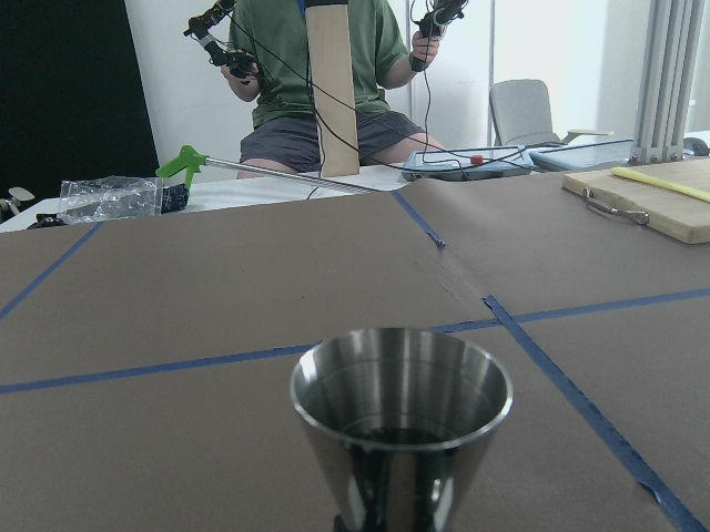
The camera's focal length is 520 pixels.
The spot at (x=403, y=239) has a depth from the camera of 54.6 centimetres.
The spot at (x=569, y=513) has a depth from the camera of 21.8 centimetres.
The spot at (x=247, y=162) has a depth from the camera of 147.1 centimetres.
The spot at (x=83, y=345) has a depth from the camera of 38.8 centimetres.
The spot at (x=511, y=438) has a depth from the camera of 26.2 centimetres.
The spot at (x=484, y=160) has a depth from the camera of 118.6 centimetres.
